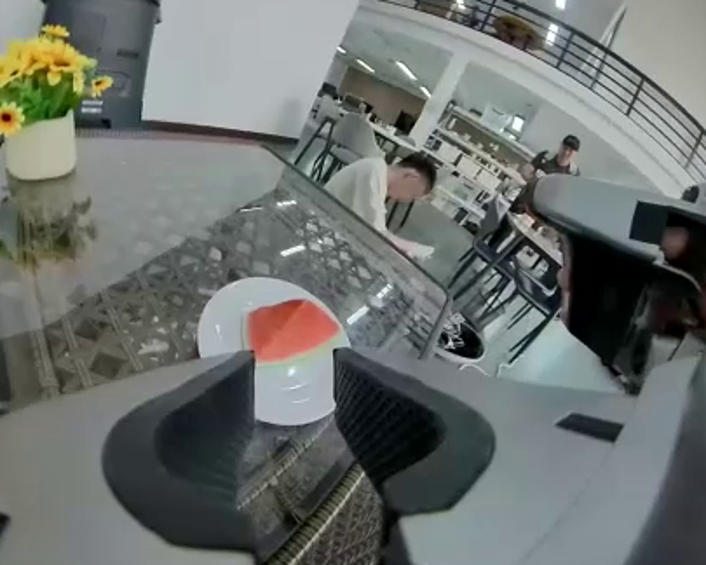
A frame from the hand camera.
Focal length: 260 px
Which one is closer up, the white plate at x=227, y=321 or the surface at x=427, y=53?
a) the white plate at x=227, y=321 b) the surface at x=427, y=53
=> a
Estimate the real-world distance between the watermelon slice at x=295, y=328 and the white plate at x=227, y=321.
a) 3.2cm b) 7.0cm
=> b
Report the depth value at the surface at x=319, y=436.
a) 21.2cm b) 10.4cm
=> a
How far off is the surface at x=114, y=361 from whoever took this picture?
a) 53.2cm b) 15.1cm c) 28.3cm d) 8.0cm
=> b
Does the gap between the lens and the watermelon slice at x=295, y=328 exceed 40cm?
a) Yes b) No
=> b
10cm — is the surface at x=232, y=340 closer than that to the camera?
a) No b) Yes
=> a
